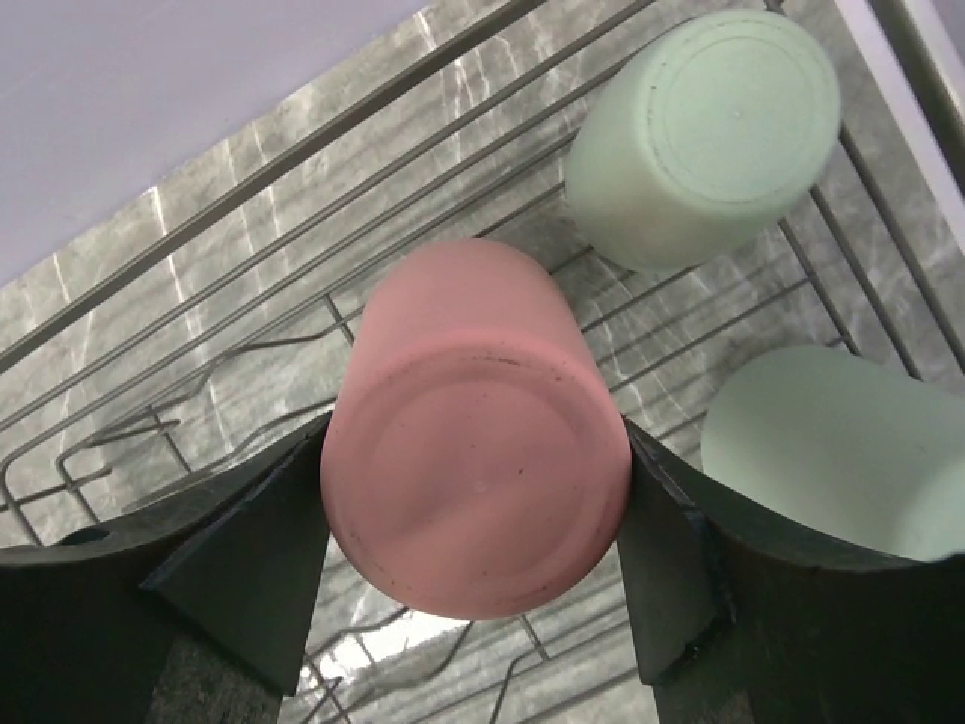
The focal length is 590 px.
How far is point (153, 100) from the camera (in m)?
0.291
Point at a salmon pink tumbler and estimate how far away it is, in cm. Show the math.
Location: (477, 448)
Endpoints: (340, 389), (629, 480)
Span in pixels = sqrt((629 - 340)^2 + (480 - 389)^2) = 303 px
Physical span: about 5.8 cm
Depth = focal length * physical span / span in pixels = 590 * 5.8 / 303 = 11.3 cm
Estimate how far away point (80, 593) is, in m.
0.058
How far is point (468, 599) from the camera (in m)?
0.119
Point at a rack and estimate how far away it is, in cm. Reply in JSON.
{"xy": [665, 332], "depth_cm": 28.5}
